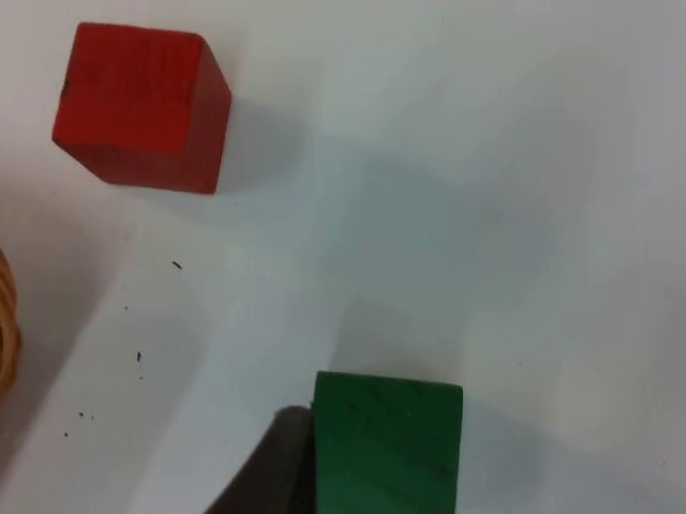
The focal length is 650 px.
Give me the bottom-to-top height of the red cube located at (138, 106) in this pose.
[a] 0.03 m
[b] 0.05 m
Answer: b
